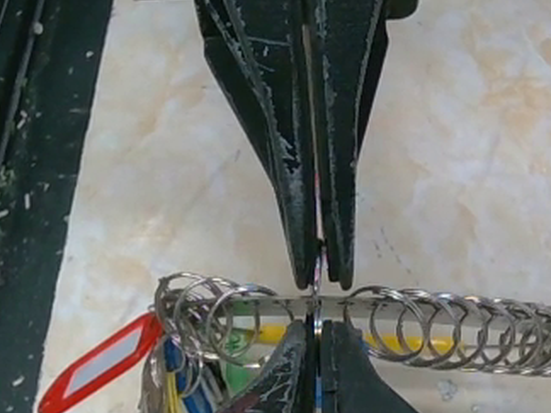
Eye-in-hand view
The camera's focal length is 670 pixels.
Camera distance of the spot at pixel (75, 320)?
0.278 m
the spot at pixel (395, 213) or the spot at pixel (286, 79) nearer to camera
the spot at pixel (286, 79)
What's the distance from my viewpoint to the spot at pixel (9, 410)?
0.276 m
